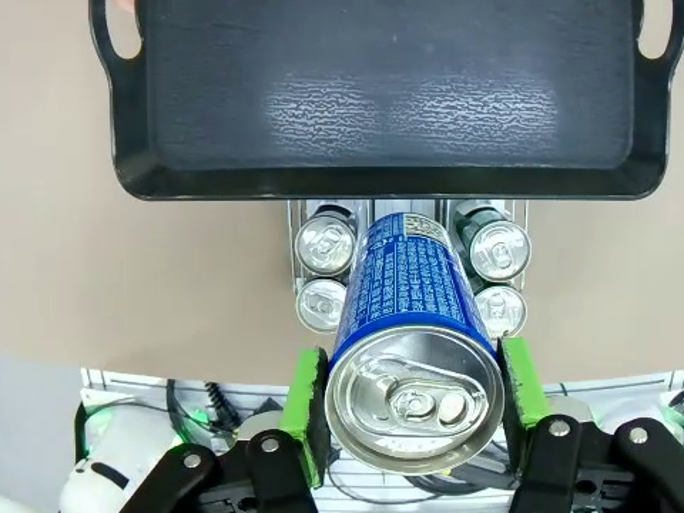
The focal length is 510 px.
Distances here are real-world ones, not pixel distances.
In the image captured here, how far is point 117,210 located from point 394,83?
1.312 ft

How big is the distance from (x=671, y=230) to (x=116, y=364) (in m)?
0.728

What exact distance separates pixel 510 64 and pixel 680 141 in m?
0.332

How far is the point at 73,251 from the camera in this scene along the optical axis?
60.3 centimetres

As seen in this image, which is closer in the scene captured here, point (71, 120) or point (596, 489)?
point (596, 489)

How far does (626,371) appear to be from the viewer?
0.576 meters

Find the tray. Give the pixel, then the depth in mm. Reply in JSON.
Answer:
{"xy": [389, 42], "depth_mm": 327}

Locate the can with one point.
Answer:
[411,312]

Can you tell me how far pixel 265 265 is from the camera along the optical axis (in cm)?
58.3

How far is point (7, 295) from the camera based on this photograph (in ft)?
2.067

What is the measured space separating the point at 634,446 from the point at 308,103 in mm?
302

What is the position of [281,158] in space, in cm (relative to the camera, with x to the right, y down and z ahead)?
(-4.3, -6.9, 35.7)

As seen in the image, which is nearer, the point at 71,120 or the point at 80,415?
the point at 71,120

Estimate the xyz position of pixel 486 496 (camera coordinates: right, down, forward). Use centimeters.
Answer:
(24.2, 41.4, 79.3)

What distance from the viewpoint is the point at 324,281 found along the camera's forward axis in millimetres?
445

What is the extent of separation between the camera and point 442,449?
14.2cm

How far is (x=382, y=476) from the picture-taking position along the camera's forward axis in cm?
80.7

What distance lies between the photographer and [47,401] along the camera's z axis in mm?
1624

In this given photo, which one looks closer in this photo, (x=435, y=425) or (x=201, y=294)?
(x=435, y=425)
